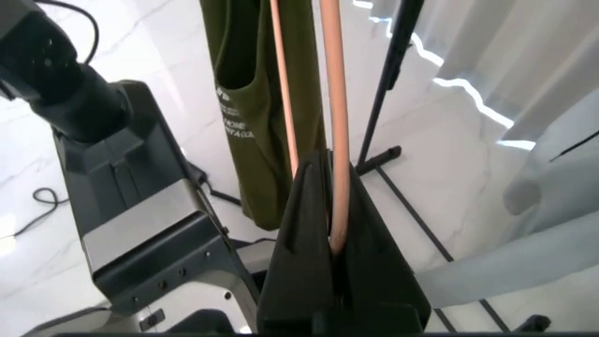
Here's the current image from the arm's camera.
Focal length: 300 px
the surface at 39,163 observed depth - 120 centimetres
farther of the surface at 565,127 and the surface at 131,21 - the surface at 131,21
the surface at 196,94 distance from the surface at 155,85 - 20 centimetres
the surface at 155,85 camera range - 140 centimetres
the surface at 196,94 distance from lens - 138 centimetres
